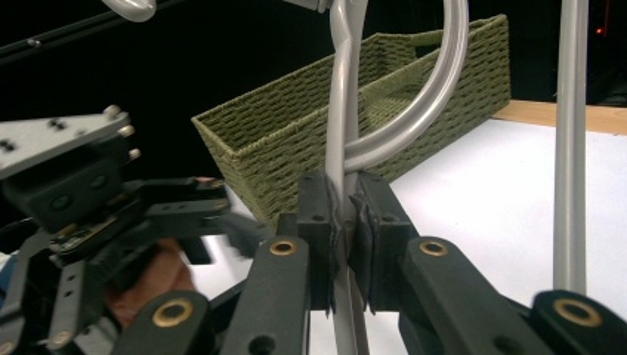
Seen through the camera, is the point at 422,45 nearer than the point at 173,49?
Yes

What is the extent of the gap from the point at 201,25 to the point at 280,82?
2.394 ft

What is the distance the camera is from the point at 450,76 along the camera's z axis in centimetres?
9.3

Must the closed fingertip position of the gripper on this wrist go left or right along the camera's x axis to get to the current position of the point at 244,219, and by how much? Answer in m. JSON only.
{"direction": "left", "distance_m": 0.044}

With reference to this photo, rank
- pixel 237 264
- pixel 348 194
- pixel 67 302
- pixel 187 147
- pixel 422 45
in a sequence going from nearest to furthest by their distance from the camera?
pixel 348 194 < pixel 67 302 < pixel 237 264 < pixel 422 45 < pixel 187 147

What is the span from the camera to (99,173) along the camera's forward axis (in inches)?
6.64

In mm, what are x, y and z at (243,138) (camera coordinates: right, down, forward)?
(-112, -65, 520)

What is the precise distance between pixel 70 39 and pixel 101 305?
111.7 centimetres

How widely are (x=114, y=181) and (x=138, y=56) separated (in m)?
1.036

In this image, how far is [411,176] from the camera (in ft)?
1.239

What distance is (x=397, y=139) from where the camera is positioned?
9.0cm

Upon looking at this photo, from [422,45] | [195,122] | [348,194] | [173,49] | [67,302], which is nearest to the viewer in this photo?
[348,194]

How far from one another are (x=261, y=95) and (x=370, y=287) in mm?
479

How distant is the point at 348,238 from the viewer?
92mm

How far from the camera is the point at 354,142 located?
9.2 cm

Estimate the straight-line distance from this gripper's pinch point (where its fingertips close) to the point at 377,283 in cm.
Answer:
3.8

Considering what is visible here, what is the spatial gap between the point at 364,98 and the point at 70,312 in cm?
29.0

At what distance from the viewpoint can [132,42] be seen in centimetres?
100.7

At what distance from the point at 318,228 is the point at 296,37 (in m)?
1.299

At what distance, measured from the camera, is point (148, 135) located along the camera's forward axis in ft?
3.621

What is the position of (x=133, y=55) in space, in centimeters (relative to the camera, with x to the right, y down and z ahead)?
(-57.0, -39.3, 101.8)

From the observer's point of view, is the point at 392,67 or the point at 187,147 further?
the point at 187,147

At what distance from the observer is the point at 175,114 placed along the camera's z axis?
1125 mm

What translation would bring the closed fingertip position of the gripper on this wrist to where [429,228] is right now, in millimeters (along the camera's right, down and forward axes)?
(100, 38, 185)

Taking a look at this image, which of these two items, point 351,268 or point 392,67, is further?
point 392,67

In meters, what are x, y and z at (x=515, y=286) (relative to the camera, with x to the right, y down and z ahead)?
(0.142, 0.076, 0.223)

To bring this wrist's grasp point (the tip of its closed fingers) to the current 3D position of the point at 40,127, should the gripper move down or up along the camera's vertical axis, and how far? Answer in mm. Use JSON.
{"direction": "up", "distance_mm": 35}
